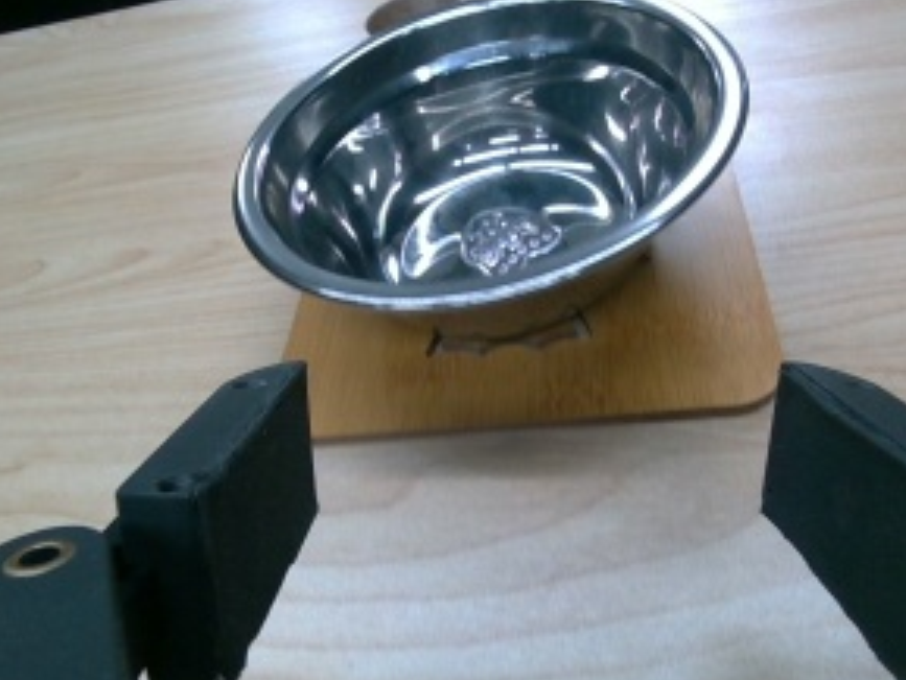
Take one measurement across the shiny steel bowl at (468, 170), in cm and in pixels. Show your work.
Physical size ≈ 12.6 cm
Opposite edges: (260, 261), (740, 69)
Apparent size = √((740 − 260)² + (261 − 69)²) = 517 px
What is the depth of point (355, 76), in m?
0.21
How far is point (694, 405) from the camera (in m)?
0.17
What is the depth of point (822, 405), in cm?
8.4
